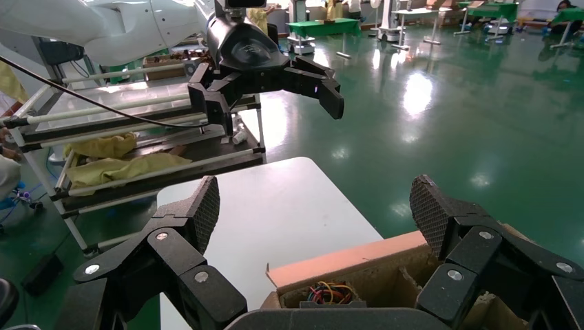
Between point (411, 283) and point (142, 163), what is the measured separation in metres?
1.391

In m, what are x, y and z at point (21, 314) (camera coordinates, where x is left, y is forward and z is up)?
(1.279, 1.400, -0.688)

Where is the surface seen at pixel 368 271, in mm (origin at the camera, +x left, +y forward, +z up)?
(-110, 441, -153)

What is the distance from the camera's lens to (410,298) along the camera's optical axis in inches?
17.02

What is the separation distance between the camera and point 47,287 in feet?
4.975

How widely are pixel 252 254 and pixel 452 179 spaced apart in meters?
2.136

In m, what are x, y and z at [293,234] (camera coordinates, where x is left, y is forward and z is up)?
(0.000, 0.675, -0.148)

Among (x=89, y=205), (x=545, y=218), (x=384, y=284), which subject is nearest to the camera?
(x=384, y=284)

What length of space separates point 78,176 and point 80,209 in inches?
6.02

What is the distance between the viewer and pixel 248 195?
2.635ft

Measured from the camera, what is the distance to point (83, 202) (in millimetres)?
1400

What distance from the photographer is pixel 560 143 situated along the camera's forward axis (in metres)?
2.700

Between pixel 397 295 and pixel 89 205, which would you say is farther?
pixel 89 205

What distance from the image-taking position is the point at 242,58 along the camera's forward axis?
330 mm

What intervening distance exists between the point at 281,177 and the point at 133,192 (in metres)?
0.950

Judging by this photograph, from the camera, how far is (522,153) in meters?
2.576

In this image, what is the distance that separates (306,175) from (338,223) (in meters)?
0.212

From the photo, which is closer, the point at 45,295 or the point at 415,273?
the point at 415,273

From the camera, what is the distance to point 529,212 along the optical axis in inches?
77.73

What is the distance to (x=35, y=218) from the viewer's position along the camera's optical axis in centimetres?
198.2

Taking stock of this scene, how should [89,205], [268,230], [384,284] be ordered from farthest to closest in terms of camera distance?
[89,205] → [268,230] → [384,284]

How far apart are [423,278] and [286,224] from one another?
320 mm
